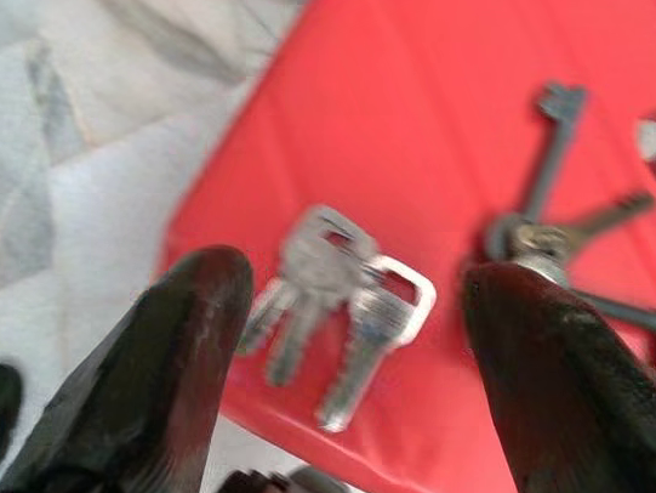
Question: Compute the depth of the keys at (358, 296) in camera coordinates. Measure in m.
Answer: The camera is 0.133 meters from the keys at (358, 296).

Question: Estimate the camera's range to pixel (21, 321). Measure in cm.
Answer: 55.3 centimeters, roughly.

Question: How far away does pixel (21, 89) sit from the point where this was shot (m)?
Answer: Around 0.639 meters.

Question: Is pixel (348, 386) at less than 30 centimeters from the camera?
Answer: yes

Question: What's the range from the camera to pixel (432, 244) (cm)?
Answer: It's 13.7 centimeters away.

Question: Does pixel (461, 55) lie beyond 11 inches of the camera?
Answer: no

